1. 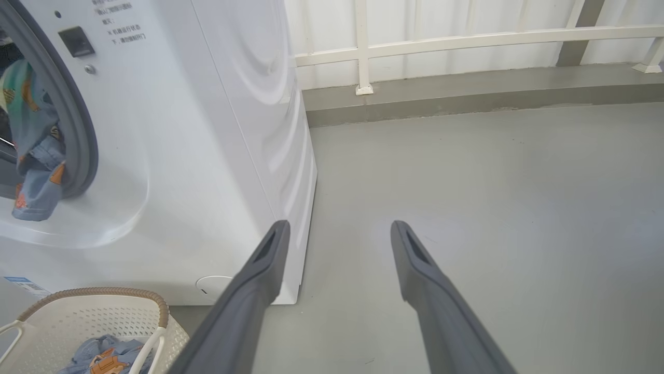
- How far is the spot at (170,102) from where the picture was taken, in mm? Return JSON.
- {"value_mm": 216}
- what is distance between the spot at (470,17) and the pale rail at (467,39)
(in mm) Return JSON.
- {"value_mm": 69}
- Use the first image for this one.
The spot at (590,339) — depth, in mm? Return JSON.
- {"value_mm": 360}
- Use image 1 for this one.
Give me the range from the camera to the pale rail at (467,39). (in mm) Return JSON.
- {"value_mm": 888}
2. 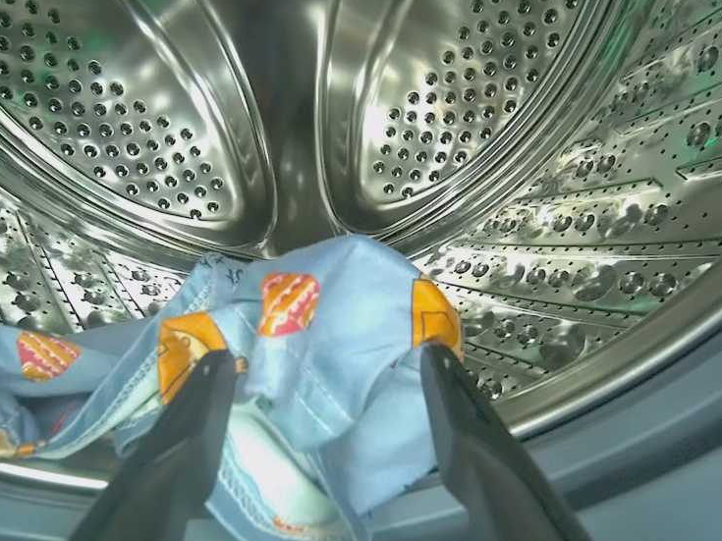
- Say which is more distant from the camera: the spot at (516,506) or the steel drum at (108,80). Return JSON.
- {"value": "steel drum at (108,80)"}
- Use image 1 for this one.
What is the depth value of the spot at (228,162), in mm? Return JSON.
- {"value_mm": 260}
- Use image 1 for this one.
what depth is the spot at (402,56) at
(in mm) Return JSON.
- {"value_mm": 1012}
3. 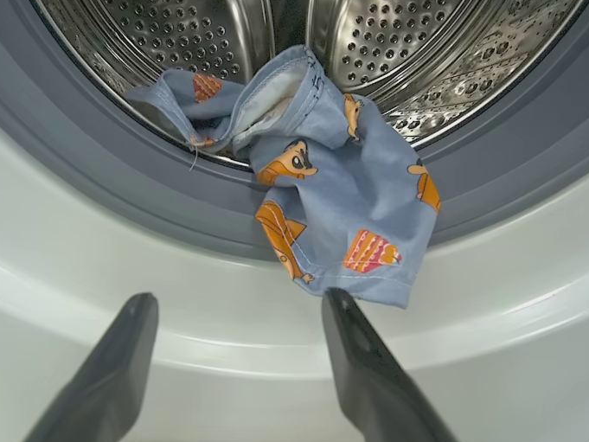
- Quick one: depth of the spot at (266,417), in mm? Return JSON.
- {"value_mm": 290}
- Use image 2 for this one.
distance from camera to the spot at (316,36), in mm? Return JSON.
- {"value_mm": 310}
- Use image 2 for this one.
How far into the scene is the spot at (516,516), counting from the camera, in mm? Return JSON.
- {"value_mm": 68}
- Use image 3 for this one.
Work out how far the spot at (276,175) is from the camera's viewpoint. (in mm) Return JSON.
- {"value_mm": 231}
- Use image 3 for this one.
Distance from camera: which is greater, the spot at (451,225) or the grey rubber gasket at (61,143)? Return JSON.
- {"value": "spot at (451,225)"}
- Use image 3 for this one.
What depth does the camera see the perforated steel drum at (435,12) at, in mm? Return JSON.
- {"value_mm": 486}
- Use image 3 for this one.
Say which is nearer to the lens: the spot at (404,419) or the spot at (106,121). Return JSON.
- {"value": "spot at (404,419)"}
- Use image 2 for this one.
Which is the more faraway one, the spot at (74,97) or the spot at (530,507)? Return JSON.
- {"value": "spot at (74,97)"}
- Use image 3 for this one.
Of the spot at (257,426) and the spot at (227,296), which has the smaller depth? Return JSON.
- {"value": "spot at (227,296)"}
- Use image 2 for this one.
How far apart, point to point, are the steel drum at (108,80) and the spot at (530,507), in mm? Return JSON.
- {"value_mm": 379}
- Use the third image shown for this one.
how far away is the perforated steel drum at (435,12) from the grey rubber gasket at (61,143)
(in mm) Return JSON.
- {"value_mm": 448}
